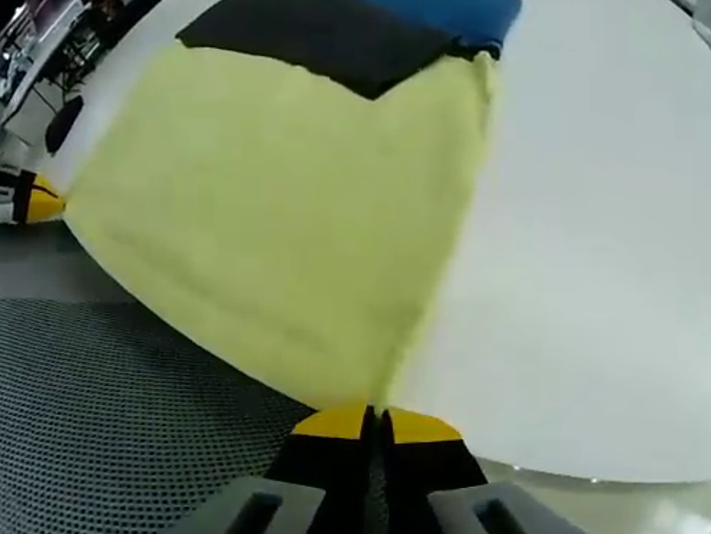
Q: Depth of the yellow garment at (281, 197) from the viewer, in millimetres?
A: It's about 159 millimetres away.
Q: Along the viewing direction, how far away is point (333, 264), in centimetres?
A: About 14.6 centimetres.
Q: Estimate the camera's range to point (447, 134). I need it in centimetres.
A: Looks like 15.3 centimetres.
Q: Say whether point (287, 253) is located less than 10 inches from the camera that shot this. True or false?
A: true
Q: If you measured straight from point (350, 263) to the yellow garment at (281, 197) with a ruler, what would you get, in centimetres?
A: Close to 5.5 centimetres.
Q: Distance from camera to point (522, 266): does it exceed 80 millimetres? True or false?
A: true
